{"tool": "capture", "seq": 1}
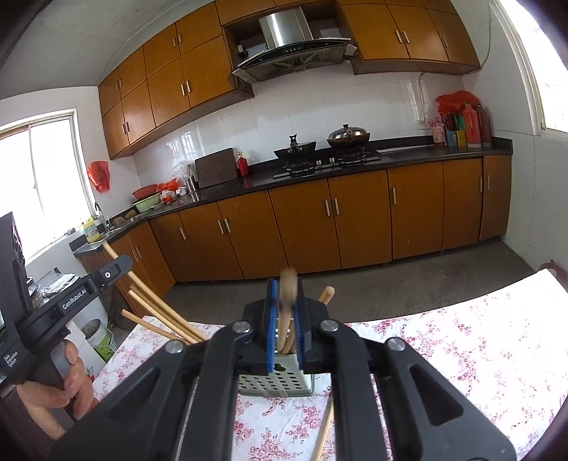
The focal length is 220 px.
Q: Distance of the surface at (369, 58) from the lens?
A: 3.3 feet
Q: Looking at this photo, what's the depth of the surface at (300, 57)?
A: 3.8 feet
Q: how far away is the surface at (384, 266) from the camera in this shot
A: 4.8 feet
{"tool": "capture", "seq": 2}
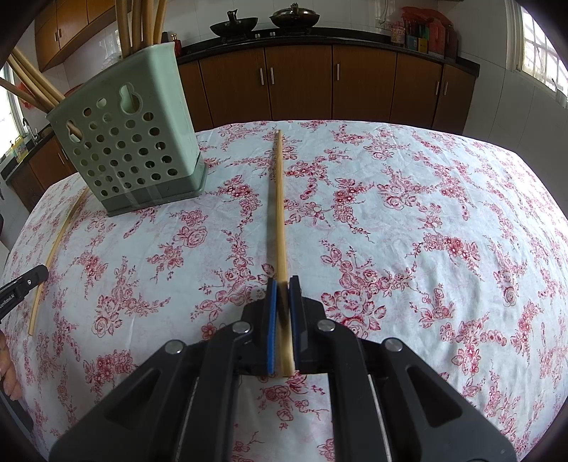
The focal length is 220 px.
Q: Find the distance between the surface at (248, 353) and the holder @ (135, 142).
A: 0.6 feet
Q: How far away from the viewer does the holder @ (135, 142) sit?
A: 0.4 feet
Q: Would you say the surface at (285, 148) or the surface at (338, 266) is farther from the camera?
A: the surface at (285, 148)
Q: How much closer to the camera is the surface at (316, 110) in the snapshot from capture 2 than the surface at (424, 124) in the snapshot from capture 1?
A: 0.8 feet
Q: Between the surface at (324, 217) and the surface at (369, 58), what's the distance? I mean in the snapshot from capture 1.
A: 3.8 feet
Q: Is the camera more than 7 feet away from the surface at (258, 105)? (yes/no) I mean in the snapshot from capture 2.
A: no
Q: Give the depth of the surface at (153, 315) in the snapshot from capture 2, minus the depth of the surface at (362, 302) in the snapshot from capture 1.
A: -3.6 feet
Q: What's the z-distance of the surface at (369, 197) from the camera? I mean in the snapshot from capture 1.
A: 4.1 feet
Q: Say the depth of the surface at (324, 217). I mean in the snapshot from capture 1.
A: 4.4 feet
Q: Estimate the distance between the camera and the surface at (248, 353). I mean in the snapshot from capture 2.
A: 0.2 feet
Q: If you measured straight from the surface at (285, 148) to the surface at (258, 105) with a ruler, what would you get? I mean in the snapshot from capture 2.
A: 3.6 feet
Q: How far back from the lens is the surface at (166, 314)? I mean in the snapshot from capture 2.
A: 0.4 feet
